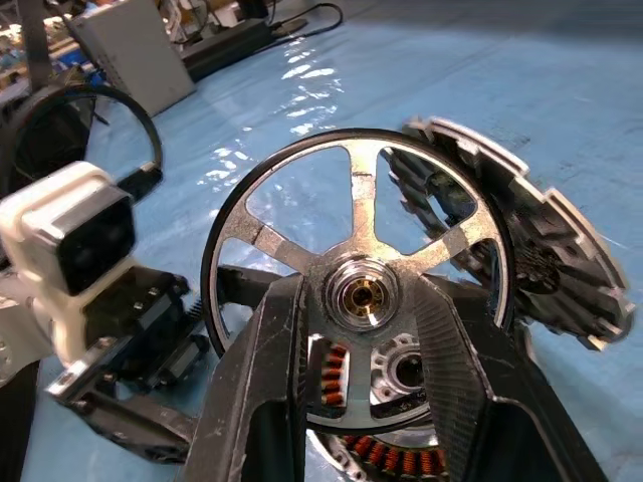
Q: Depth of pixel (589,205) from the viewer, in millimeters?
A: Maybe 228 mm.
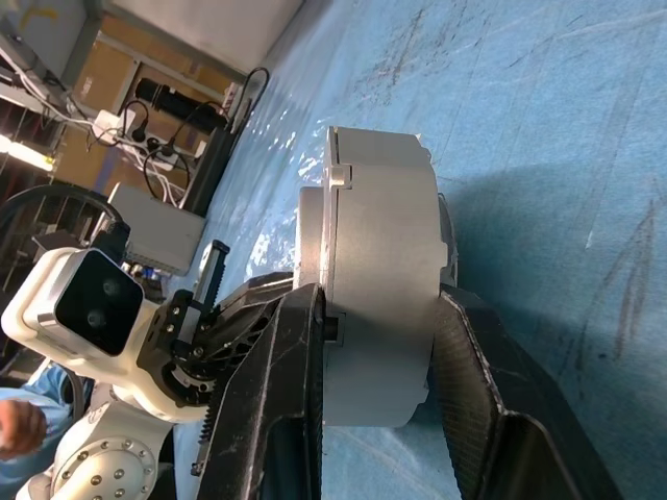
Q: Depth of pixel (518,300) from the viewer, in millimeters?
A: Maybe 118 mm.
